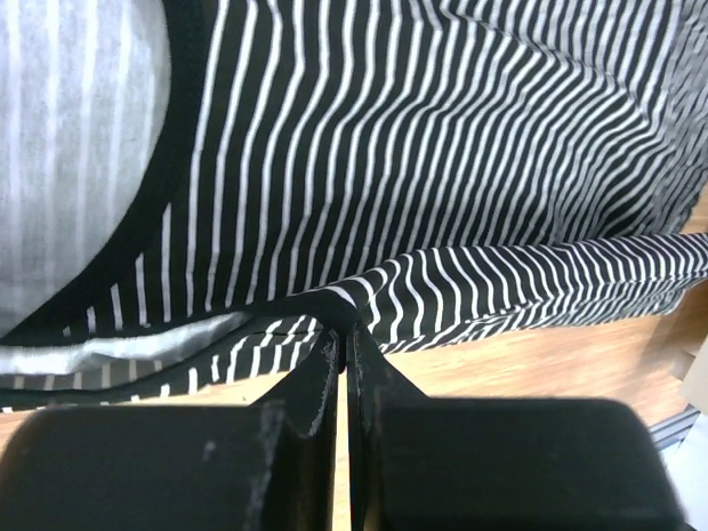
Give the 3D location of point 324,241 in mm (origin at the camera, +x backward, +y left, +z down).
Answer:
(-213, 14, -11)

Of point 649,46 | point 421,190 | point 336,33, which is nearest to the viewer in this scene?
point 336,33

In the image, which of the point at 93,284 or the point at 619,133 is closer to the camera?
the point at 93,284

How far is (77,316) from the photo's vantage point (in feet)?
0.565

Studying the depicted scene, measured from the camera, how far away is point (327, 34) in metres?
0.168

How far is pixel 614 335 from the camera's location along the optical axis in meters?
0.421

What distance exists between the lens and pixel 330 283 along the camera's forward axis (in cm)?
21.1

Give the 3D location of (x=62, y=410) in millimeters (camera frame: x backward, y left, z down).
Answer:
(-33, 22, 11)

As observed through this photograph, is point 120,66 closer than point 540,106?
Yes

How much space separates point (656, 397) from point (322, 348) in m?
0.619

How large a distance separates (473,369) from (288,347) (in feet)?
0.545

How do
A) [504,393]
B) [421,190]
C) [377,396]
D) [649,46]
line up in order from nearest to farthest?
[377,396]
[421,190]
[649,46]
[504,393]

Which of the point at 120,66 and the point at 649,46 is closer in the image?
the point at 120,66

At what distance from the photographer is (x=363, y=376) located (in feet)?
0.303

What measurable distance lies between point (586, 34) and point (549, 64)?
40 millimetres

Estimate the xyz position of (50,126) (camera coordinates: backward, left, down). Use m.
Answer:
(-0.143, 0.097, -0.045)

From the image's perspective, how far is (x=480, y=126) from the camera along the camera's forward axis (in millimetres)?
229

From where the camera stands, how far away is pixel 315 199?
0.201 m

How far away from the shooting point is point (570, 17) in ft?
0.742

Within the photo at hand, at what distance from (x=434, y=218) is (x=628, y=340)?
1.058 feet

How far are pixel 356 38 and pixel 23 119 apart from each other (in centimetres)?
11.7

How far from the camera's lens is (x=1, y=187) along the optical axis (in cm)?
14.4

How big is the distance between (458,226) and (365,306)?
8.9cm
